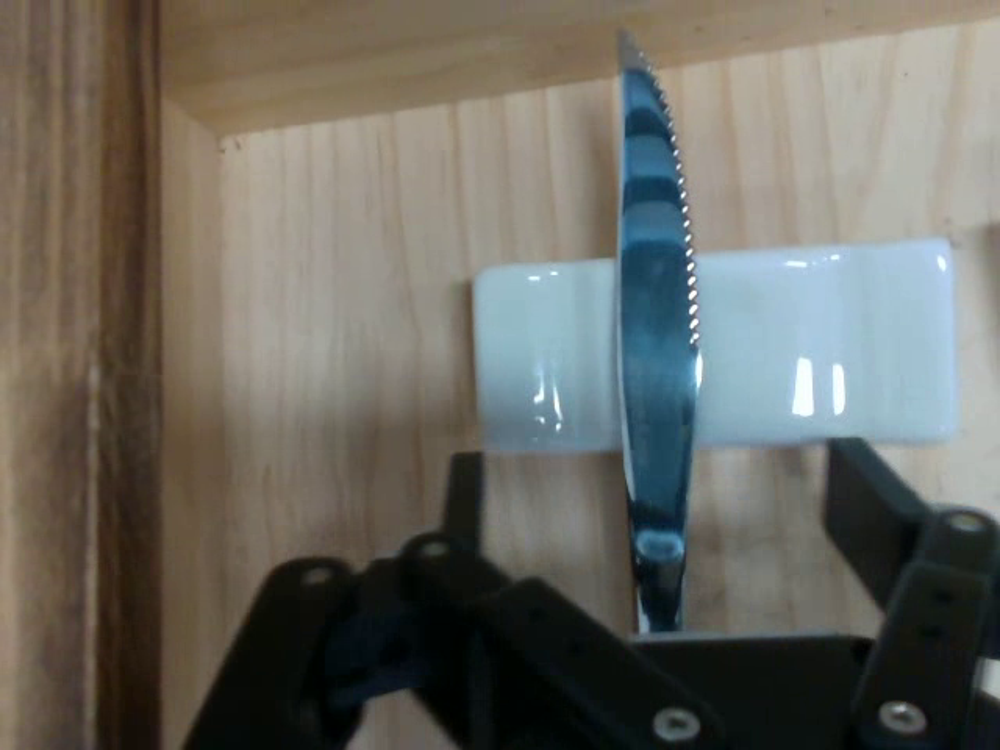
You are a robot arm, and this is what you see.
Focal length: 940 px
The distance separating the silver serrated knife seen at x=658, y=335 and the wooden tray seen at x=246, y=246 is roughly 116 mm.
